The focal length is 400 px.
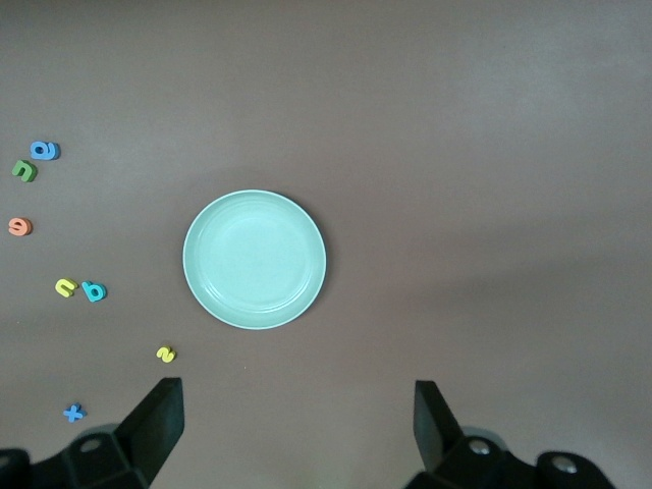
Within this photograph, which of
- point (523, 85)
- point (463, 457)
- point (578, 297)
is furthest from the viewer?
point (578, 297)

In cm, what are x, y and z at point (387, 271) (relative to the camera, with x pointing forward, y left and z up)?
(57.6, -8.6, -3.7)

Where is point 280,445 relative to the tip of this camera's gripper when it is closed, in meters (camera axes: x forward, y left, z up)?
(0.465, 0.066, -0.260)

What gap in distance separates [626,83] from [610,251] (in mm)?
232

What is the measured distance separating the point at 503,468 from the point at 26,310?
69.7 cm

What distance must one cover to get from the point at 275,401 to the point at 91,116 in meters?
0.493

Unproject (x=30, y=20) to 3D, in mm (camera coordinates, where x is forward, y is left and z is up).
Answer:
(515, 392, 296)

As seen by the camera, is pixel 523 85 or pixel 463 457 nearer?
pixel 463 457

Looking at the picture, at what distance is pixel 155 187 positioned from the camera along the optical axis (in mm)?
554

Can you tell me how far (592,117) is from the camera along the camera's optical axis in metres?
0.538

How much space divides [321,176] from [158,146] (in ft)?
0.753

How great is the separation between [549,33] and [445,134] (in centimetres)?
18.7

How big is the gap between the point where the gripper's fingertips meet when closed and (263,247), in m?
0.413

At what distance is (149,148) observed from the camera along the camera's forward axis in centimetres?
54.4

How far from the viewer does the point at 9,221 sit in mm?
562

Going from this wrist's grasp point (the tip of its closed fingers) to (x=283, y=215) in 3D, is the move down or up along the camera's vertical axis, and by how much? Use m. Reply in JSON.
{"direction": "up", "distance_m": 0.103}

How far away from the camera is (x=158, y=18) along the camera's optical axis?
514 mm

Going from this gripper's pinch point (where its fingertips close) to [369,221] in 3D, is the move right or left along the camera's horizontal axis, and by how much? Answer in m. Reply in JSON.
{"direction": "right", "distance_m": 0.069}

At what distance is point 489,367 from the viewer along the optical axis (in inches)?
23.78

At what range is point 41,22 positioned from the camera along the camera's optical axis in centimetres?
51.5

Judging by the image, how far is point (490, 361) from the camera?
1.975 feet

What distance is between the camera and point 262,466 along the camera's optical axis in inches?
25.02

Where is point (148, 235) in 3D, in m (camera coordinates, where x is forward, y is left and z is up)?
(0.567, 0.260, 0.015)

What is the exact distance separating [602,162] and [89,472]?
0.657 metres

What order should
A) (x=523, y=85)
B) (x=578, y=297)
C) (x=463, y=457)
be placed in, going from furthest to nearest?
(x=578, y=297), (x=523, y=85), (x=463, y=457)

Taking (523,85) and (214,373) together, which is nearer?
(523,85)

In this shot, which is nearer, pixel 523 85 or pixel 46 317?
pixel 523 85
